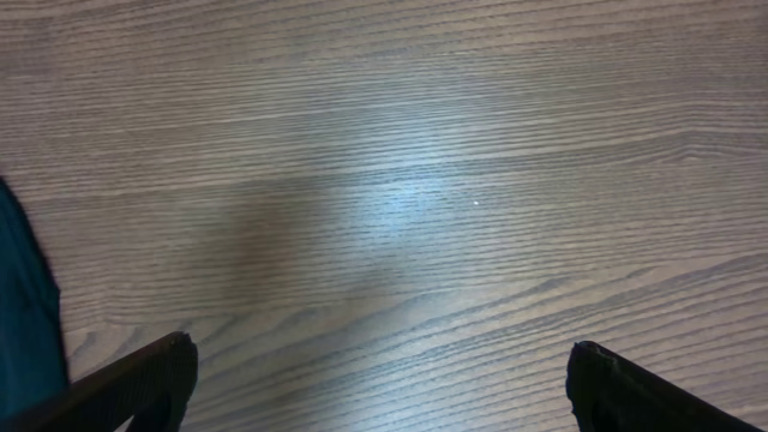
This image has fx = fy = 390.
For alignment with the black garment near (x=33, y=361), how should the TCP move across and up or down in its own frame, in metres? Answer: 0.227 metres to the left, 0.121 metres down.
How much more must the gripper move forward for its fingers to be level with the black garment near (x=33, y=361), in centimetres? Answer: 11.1 centimetres.
